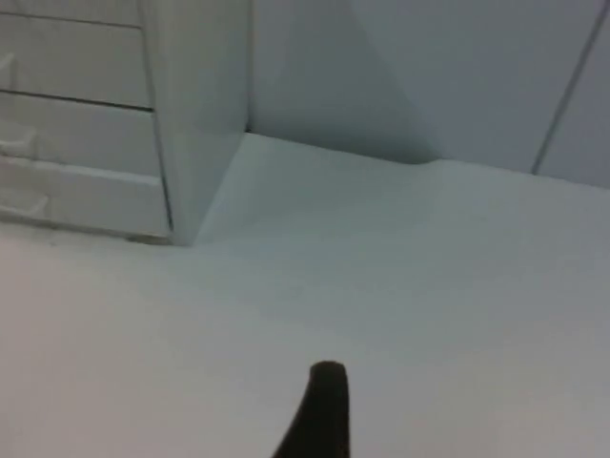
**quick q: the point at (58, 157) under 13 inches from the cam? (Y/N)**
N

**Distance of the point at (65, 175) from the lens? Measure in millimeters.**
581 millimeters

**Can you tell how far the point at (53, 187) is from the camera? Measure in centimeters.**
59.6 centimeters

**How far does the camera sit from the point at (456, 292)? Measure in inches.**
23.1 inches

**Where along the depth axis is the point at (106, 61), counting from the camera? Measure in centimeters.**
48.3 centimeters

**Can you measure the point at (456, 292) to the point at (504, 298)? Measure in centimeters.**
4.7 centimeters

